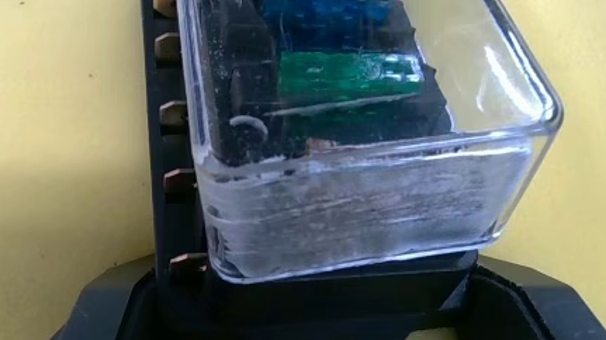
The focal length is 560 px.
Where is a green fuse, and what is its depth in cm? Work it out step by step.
Location: (310, 77)
Edges: (279, 77), (422, 77)
Apparent span = 422 - 279 = 143 px
Real span ≈ 1.9 cm
Depth = focal length * real span / apparent span = 560 * 1.9 / 143 = 7.4 cm
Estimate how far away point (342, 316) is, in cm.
8.3
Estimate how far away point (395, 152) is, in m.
0.073
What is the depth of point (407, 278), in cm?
7.8
